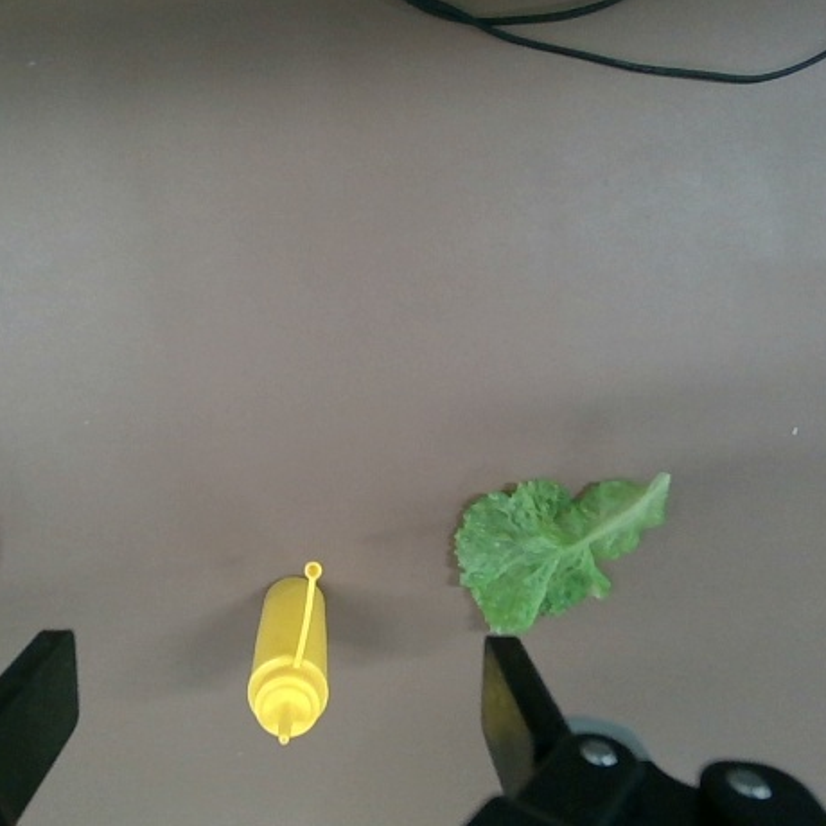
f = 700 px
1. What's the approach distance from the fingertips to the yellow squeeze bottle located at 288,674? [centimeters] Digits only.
22.9
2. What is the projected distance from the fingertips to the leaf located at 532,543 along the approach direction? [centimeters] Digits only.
35.7
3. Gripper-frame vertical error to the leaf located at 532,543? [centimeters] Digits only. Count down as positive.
9.3
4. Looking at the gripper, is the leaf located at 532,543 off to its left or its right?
right
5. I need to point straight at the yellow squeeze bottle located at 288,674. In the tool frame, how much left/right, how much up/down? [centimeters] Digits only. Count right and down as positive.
-1.3, 13.0
